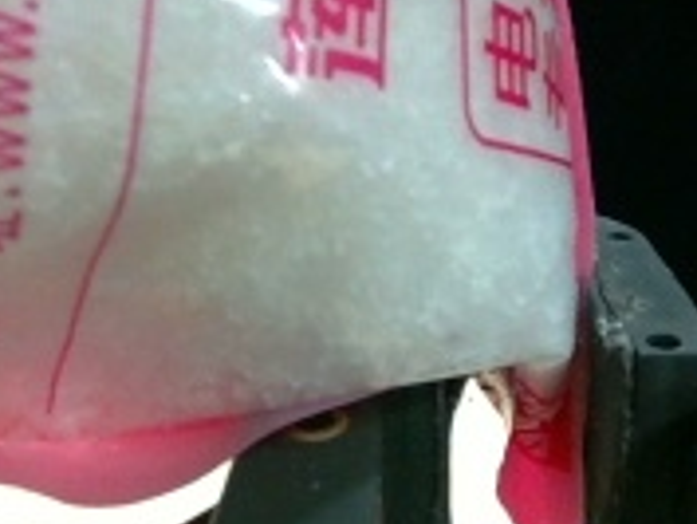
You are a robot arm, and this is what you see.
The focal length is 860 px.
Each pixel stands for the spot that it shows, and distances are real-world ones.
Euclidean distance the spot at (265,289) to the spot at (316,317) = 0.2 in
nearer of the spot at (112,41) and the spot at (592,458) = the spot at (112,41)
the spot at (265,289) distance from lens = 2.6 in
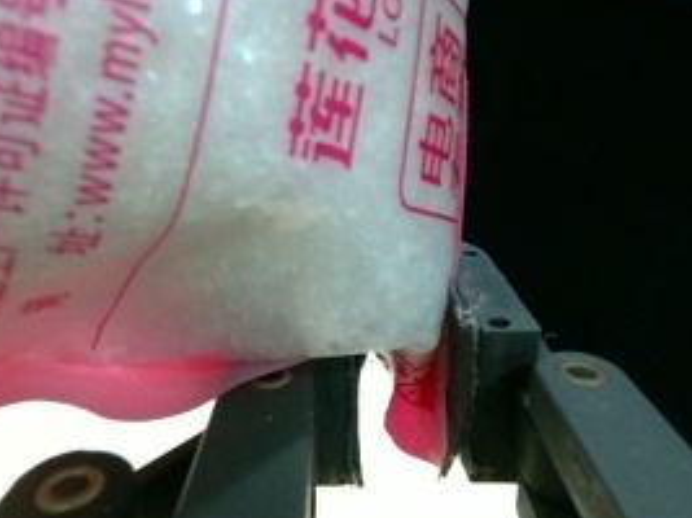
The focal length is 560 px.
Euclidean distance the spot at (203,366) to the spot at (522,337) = 1.7 in
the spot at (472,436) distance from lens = 3.2 in
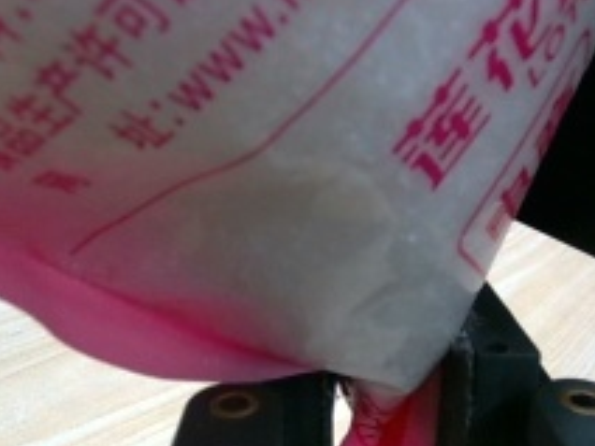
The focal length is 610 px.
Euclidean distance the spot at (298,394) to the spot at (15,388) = 5.2 in
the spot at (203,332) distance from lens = 2.8 in
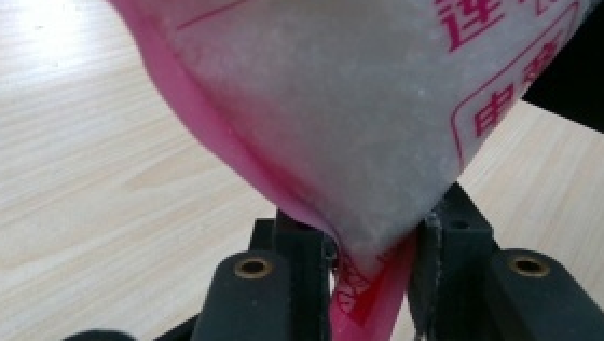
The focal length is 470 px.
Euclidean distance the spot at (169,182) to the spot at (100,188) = 1.1 in
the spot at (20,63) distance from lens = 10.9 in
